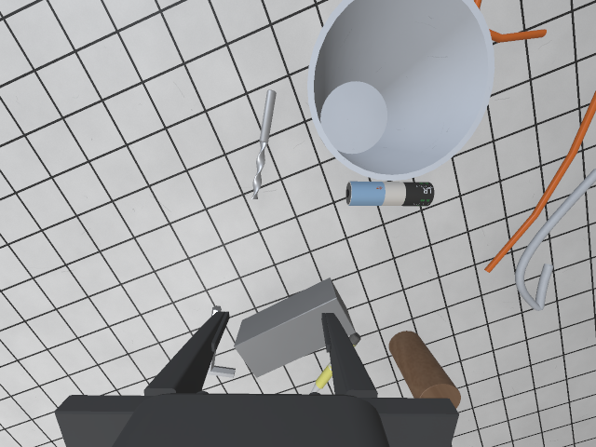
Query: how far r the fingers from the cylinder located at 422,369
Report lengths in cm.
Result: 16.4 centimeters
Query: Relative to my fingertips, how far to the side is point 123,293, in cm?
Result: left 16.1 centimeters
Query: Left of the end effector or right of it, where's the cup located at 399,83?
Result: right
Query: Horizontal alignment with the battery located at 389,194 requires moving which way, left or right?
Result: right
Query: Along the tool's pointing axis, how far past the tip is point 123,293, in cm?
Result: 9.5 centimeters
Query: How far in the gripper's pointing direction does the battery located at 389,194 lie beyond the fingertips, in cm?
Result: 8.0 centimeters
